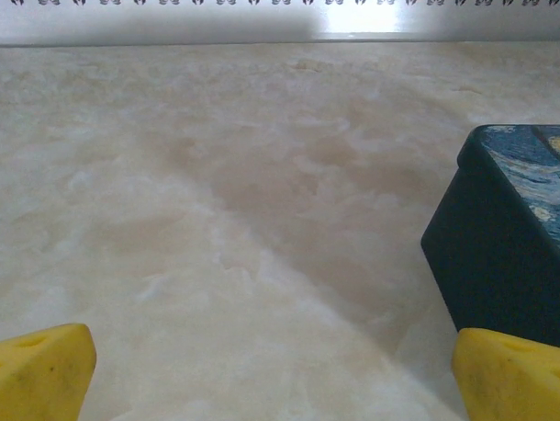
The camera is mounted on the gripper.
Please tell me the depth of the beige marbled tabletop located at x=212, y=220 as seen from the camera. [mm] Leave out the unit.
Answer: 219
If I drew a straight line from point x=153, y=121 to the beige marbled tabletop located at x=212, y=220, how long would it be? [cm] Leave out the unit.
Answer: 12.0
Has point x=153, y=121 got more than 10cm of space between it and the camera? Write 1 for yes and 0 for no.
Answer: 1
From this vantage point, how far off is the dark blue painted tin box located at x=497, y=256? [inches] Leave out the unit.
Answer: 5.8
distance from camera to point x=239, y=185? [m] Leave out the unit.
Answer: 0.242
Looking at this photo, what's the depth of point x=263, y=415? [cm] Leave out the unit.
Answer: 14.7
